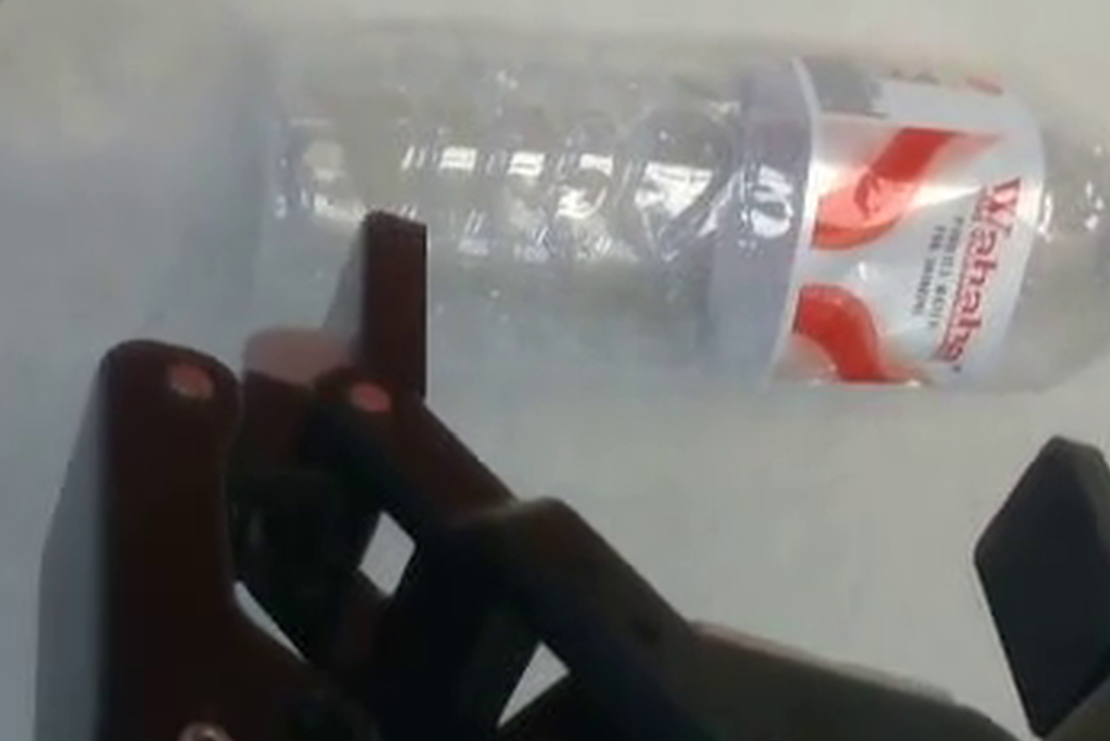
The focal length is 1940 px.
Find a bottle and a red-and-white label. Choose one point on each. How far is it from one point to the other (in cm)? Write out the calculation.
Bottle: pixel (739, 213), depth ≈ 38.8 cm
Red-and-white label: pixel (922, 197), depth ≈ 38.8 cm
Gap in the image plane ≈ 3.6 cm
Depth gap = 38.8 − 38.8 = 0.0 cm
Total distance = √(gap in the image plane² + depth gap²) = √(3.6² + 0.0²) = 3.6 cm
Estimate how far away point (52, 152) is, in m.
0.426
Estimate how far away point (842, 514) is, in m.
0.500
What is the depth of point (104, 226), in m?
0.437
